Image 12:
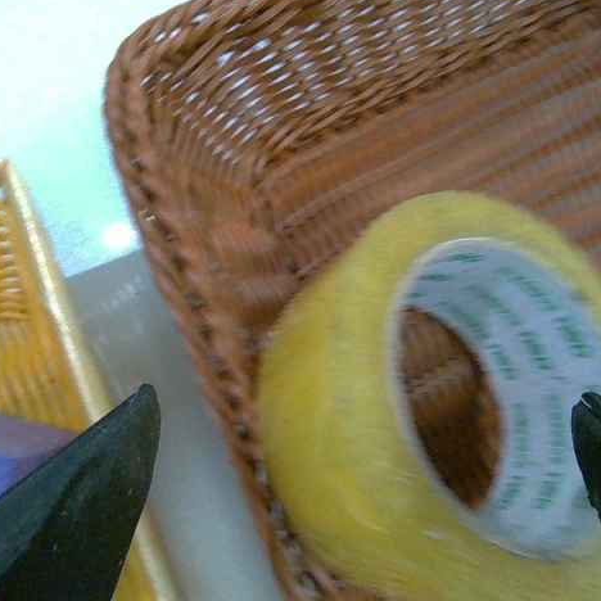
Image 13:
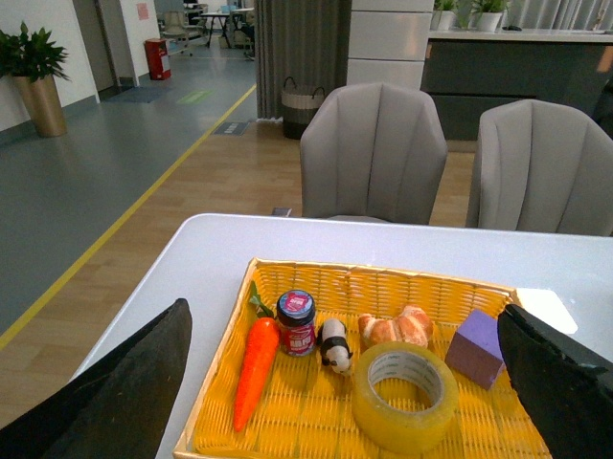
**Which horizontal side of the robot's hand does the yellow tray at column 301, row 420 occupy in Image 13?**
Left.

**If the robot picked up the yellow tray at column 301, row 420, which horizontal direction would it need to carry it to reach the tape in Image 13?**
Right.

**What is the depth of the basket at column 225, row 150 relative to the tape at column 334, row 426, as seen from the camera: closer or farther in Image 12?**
Farther.

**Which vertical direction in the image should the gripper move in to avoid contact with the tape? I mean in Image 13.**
Up.

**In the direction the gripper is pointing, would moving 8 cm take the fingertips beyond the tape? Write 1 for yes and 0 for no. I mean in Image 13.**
0

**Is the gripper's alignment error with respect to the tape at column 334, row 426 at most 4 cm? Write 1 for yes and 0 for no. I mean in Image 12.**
1

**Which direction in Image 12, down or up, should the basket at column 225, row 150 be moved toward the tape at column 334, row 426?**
Down.

